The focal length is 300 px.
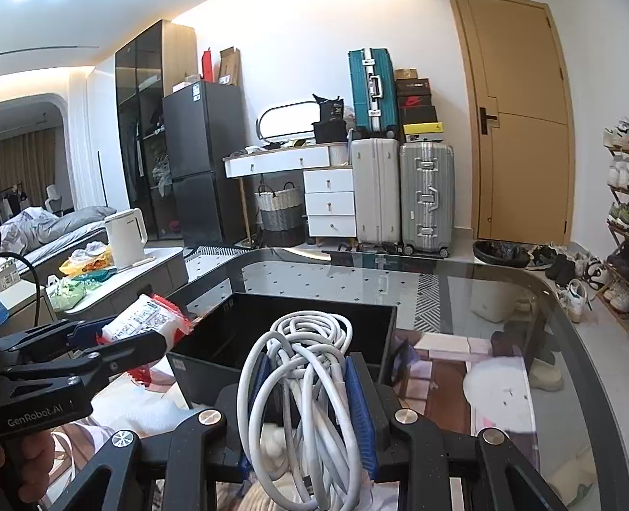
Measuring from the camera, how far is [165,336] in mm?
170

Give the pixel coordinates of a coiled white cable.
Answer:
(302,389)

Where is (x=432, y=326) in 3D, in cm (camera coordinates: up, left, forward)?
(-9.0, -15.7, 36.0)

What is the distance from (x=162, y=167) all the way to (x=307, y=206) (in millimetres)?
1565

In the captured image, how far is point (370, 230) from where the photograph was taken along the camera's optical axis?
196.6cm

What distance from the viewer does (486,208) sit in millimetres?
2051

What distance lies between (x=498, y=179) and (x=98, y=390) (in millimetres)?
2487

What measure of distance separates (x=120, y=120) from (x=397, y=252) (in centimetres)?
302.6

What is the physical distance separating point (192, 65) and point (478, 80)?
99.64 inches

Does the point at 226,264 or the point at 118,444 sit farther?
the point at 226,264

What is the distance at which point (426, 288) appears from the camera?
47.5 cm

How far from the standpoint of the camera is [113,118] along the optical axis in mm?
2406

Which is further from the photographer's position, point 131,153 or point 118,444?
point 131,153

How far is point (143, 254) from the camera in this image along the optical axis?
3.658 feet

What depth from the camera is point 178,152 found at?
88.63 inches

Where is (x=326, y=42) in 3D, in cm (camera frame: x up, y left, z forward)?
(178.3, -10.8, 197.7)

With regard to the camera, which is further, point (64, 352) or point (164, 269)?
point (164, 269)

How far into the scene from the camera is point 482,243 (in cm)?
115.0
